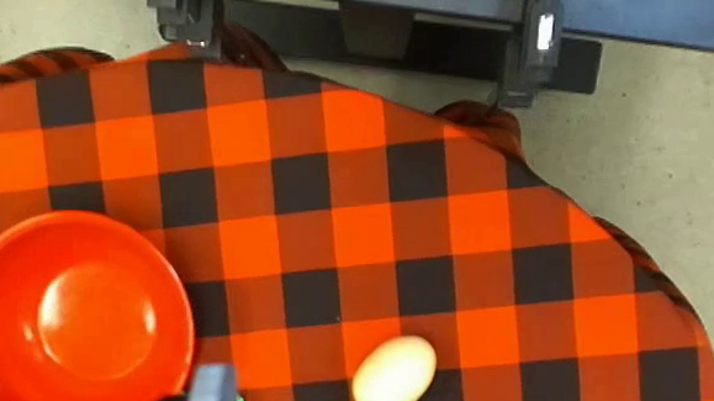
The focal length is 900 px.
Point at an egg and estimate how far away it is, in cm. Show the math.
Position in the image: (393, 374)
Edges: (370, 353), (417, 400)
Size in pixels = sqrt((417 - 370)^2 + (400 - 353)^2) = 66 px
Real size ≈ 4.5 cm
Depth = focal length * real size / size in pixels = 900 * 4.5 / 66 = 61.4 cm
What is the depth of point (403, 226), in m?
0.64
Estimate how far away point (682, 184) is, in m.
1.31
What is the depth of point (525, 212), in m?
0.63
